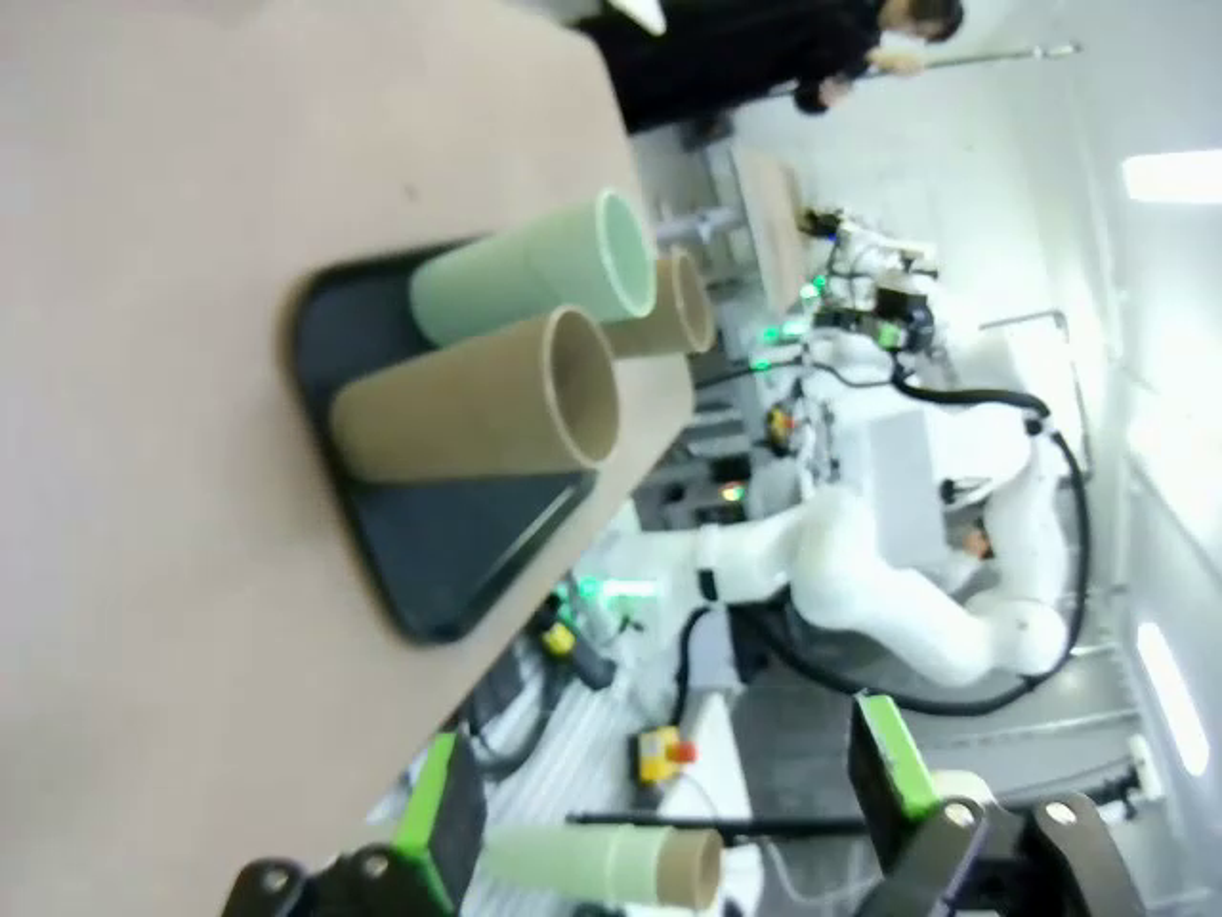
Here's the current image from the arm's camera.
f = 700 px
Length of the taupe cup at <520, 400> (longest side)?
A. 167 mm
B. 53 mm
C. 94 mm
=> A
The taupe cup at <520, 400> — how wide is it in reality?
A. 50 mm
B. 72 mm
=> B
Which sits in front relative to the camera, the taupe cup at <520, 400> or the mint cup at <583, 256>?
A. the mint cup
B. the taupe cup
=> B
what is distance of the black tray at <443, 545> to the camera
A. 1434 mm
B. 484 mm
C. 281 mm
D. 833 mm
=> B
